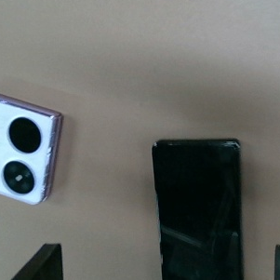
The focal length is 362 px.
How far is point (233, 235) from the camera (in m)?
0.294
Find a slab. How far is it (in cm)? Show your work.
Location: (199, 224)
Endpoints: (159, 229), (241, 227)
Span in the image = √((241 - 159)² + (229 - 227)²) = 82 px
Real span ≈ 6.9 cm
Distance from the camera = focal length × real span / span in the image = 362 × 6.9 / 82 = 30.5 cm
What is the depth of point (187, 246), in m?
0.304
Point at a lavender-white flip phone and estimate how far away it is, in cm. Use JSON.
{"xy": [13, 149], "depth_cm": 30.8}
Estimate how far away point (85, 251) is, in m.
0.336
